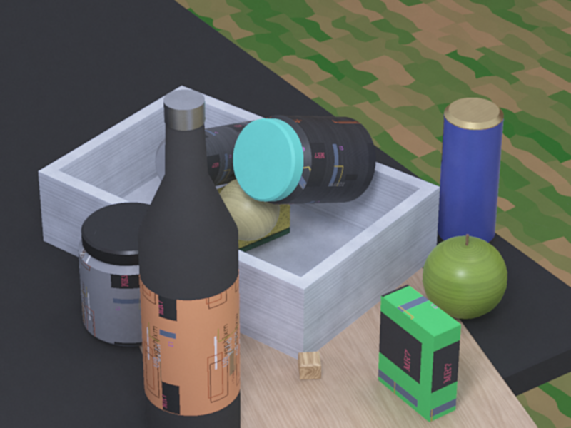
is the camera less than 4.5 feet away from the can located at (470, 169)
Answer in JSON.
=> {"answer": false}
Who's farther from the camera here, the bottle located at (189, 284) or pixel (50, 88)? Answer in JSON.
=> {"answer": "pixel (50, 88)"}
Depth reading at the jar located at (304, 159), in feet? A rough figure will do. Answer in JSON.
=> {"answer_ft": 5}
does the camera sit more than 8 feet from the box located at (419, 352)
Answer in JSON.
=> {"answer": false}
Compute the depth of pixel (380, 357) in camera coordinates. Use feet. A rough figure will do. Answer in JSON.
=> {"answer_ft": 5}
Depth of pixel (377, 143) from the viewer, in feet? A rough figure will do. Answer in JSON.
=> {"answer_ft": 12}
